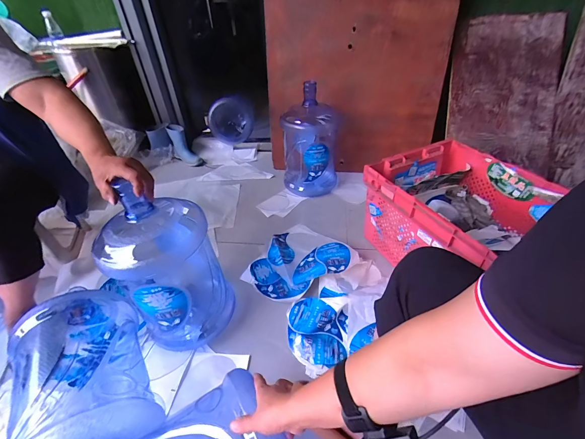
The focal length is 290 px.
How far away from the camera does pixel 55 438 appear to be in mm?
468

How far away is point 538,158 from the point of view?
1.379 m

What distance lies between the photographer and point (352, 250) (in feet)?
3.509

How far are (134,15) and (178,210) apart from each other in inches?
41.69

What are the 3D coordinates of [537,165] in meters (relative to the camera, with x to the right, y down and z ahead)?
(1.170, -0.256, 1.405)

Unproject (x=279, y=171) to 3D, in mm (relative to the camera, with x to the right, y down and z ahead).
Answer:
(-73, -264, 1621)

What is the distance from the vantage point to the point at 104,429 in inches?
19.52

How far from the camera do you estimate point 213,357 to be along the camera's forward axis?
82.5 centimetres

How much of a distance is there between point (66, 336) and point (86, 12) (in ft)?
4.399

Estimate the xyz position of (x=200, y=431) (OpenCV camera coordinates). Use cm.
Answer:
(-15.1, 34.7, 48.4)

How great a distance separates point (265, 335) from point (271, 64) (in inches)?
41.72

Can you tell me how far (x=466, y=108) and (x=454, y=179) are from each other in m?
0.515

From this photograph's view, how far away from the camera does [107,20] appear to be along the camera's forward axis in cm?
129.7

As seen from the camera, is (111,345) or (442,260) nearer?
(442,260)

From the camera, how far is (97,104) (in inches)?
55.67

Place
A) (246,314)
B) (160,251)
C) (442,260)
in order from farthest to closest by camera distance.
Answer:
(246,314) > (160,251) > (442,260)

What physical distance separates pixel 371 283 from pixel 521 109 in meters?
1.131

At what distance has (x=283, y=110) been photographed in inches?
56.16

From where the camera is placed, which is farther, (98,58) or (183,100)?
(183,100)

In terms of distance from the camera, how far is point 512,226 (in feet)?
3.371

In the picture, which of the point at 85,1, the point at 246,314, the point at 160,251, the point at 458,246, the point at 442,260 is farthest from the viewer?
the point at 85,1

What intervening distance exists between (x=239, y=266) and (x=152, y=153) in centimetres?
97.8
